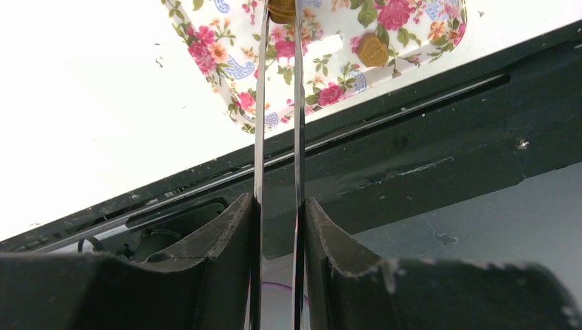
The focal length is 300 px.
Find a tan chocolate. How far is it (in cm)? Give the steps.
Location: (373, 49)
Edge pixels: (360, 40), (383, 64)
Size in the image = sqrt((383 - 360)^2 + (64 - 40)^2) = 33 px
Real size: about 2.8 cm
Depth = focal length * real size / size in the image = 300 * 2.8 / 33 = 25.5 cm
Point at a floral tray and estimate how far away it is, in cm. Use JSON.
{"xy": [418, 27], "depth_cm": 24.9}
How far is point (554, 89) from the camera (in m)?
0.28
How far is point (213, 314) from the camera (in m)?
0.07
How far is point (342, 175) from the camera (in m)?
0.34
